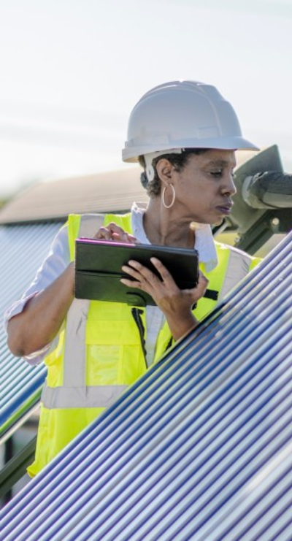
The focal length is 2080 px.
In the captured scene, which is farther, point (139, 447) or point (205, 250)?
point (205, 250)

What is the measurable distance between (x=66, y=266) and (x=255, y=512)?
2.69 meters

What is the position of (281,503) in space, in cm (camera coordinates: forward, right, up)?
(569, 37, -64)

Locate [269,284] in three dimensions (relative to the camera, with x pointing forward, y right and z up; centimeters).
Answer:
(754, 45, -5)

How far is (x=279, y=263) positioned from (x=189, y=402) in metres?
0.82

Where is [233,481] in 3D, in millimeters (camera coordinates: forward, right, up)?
(6164, 258, -625)

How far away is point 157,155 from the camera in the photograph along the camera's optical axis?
8.73 m

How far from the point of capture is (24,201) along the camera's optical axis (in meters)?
18.4

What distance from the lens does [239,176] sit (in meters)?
12.7

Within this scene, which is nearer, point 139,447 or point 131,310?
point 139,447

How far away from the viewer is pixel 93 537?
21.7ft

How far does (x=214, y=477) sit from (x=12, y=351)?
216 cm

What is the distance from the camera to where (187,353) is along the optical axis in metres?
7.65

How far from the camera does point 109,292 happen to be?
801 cm

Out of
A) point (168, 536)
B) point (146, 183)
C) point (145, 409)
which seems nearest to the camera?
point (168, 536)

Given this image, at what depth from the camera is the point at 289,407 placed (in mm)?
6361

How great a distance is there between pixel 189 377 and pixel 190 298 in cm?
46

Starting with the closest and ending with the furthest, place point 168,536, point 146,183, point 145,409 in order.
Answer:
point 168,536 → point 145,409 → point 146,183

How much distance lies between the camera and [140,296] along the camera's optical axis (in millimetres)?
7992

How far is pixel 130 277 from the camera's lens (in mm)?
7806

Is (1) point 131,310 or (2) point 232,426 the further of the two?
(1) point 131,310

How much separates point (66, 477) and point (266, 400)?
3.50 feet

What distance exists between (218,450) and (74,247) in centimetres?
210
